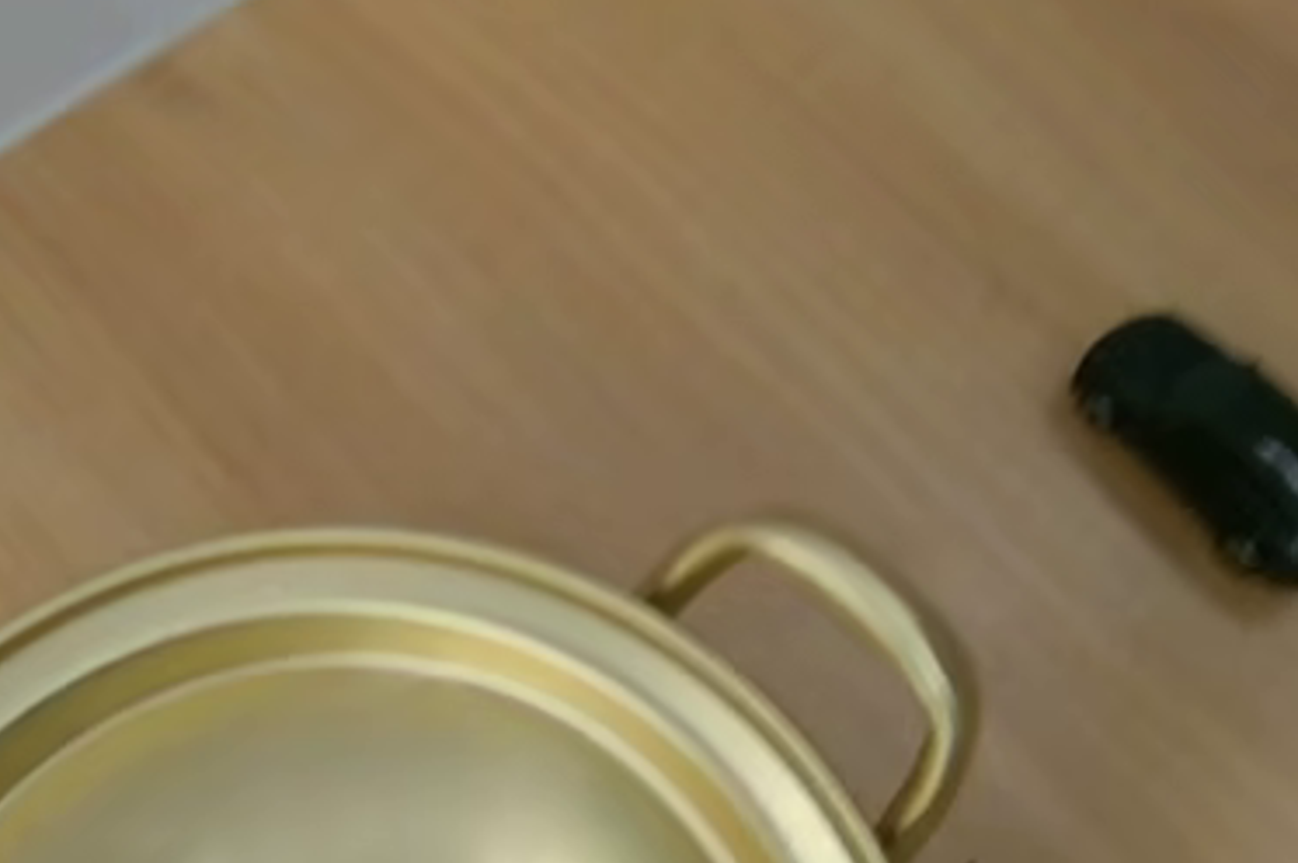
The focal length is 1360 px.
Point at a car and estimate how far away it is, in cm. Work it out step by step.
Location: (1282, 495)
Endpoints: (1180, 500), (1285, 393)
Span in the image = √((1285 - 1180)² + (500 - 393)²) = 150 px
Physical span ≈ 2.9 cm
Depth = focal length × physical span / span in the image = 1360 × 2.9 / 150 = 26.3 cm
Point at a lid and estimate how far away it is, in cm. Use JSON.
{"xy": [391, 784], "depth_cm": 19.9}
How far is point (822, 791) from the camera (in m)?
0.194
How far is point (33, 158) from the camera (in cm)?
32.2
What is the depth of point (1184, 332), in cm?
28.4
